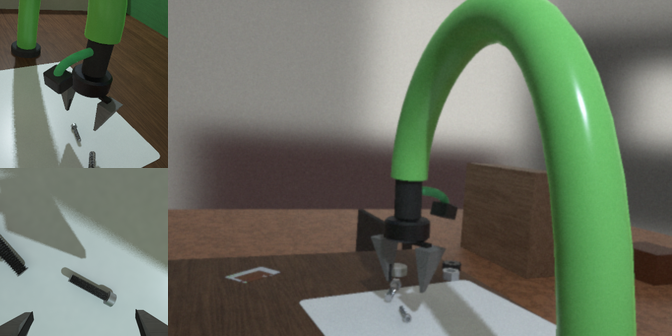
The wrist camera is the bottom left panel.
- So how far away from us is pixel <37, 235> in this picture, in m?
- I'd say 0.153 metres.
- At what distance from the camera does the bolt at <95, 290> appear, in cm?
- That's 15.4 centimetres.
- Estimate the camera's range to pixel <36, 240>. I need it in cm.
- About 15.5 centimetres.
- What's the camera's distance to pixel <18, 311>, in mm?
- 173 millimetres.
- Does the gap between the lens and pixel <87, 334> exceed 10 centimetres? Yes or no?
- Yes
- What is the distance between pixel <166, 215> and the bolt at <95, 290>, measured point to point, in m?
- Around 0.088 metres, point to point.
